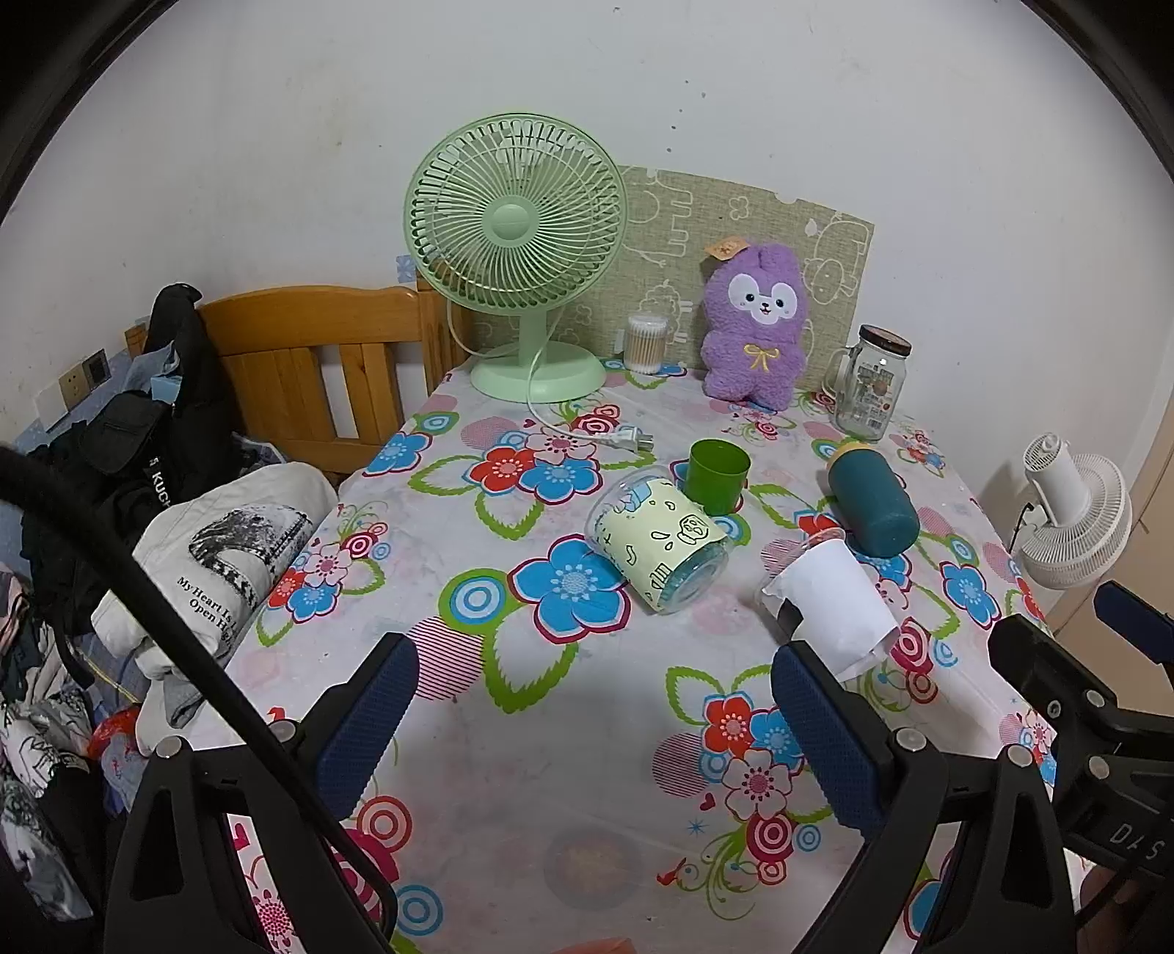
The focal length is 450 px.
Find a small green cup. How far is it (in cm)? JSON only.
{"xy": [719, 459], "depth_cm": 38.9}
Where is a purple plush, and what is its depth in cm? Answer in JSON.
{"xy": [756, 303], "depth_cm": 49.0}
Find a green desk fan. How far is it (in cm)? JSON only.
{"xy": [515, 210], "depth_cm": 33.6}
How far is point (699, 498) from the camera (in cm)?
37.2
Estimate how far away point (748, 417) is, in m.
0.525
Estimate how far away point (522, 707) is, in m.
0.237
